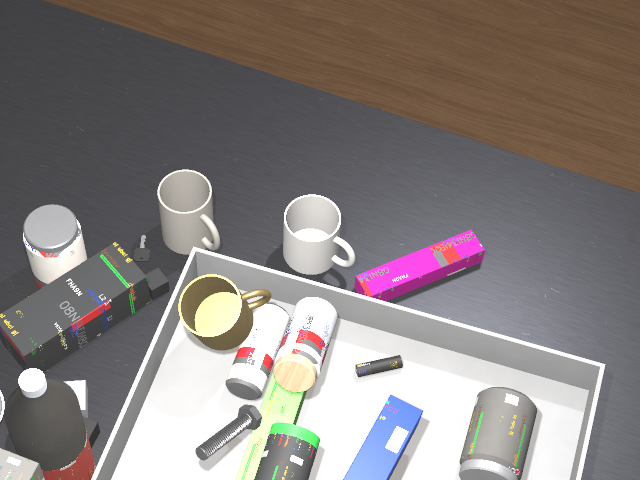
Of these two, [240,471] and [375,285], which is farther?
[375,285]

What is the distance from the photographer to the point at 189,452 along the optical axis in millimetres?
1759

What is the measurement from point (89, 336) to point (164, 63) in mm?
529

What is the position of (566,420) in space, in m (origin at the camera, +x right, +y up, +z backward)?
(0.344, -0.252, -1.807)

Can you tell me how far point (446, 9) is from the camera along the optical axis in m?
3.064

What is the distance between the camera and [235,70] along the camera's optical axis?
7.010ft

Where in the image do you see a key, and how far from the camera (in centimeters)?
[142,252], 193.2 centimeters

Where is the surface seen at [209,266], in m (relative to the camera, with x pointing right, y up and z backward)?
(-0.160, -0.038, -1.875)

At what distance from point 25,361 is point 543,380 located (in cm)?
72.3

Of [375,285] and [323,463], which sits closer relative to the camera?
[323,463]

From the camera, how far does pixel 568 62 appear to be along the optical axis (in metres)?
2.987

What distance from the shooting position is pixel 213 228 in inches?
73.19

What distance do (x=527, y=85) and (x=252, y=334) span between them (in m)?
1.360

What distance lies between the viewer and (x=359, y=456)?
5.434 feet

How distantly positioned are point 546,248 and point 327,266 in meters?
0.337

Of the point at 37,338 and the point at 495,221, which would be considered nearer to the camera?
the point at 37,338

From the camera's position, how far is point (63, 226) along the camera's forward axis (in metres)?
1.803

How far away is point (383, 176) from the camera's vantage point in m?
2.029

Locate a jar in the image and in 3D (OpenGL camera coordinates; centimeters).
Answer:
(305,344), at (-1.9, -14.0, -173.7)
